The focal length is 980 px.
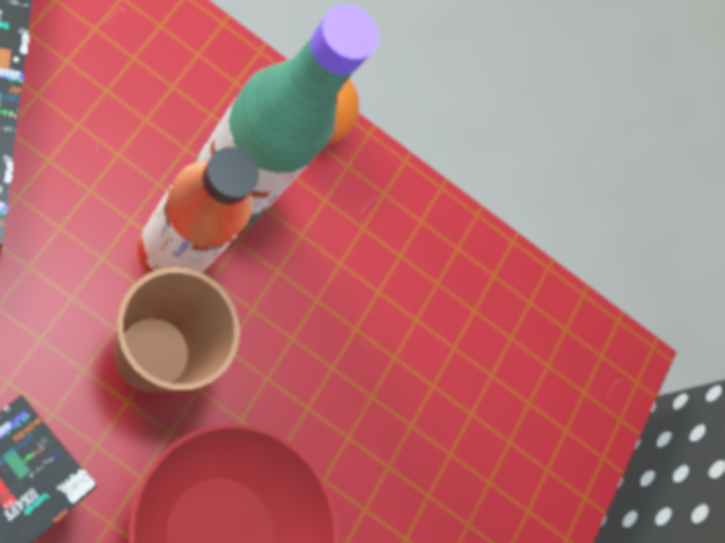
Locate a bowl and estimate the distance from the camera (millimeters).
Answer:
(234, 535), 630 millimeters

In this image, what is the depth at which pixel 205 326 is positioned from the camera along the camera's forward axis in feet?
2.050

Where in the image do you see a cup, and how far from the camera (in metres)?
(175,330), 0.652 metres

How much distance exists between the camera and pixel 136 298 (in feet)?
1.937

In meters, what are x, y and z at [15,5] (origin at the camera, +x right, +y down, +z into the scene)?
(-0.234, -0.180, 0.638)

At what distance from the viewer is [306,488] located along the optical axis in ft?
2.080

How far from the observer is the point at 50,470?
1.711 ft

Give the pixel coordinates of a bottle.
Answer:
(199, 212)

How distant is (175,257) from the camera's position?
61.2cm

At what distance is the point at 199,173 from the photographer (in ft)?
1.828

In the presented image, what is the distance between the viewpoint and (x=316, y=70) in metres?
0.512

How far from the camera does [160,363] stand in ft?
2.106
